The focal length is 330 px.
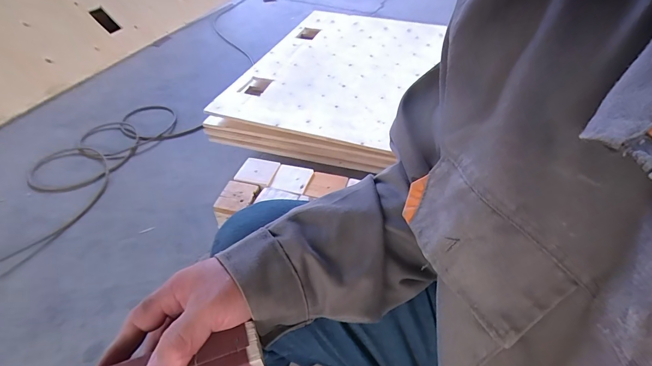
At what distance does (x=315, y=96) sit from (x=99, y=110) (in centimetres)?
94.8

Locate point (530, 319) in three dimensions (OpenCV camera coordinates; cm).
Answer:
(12.0, 8.0, 19.1)

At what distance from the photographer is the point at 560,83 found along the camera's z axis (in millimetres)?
183

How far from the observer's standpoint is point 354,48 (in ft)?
5.090

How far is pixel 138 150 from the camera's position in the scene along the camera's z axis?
123.7 cm

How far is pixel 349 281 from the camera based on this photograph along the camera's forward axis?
0.299 meters

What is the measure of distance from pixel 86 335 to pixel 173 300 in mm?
719

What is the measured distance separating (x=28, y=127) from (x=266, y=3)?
1.907 metres

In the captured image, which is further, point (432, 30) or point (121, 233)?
point (432, 30)

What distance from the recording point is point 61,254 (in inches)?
37.08

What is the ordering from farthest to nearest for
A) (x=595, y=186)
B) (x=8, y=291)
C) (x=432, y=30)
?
1. (x=432, y=30)
2. (x=8, y=291)
3. (x=595, y=186)

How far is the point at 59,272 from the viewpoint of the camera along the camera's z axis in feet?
2.960

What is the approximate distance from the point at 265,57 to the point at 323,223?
4.129 feet

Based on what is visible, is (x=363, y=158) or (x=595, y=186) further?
(x=363, y=158)

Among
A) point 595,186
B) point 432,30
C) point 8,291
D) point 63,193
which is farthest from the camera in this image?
point 432,30

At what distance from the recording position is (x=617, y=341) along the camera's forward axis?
15.0 centimetres

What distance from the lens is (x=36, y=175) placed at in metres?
1.135

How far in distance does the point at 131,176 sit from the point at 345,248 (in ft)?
3.555

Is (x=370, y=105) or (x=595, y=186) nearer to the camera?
(x=595, y=186)

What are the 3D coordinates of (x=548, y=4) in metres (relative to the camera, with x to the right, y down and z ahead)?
(0.131, -0.105, 0.192)

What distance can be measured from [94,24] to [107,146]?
87.4cm

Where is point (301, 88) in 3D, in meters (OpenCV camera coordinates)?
(-0.095, -0.362, 1.255)

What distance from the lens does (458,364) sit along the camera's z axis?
218 millimetres
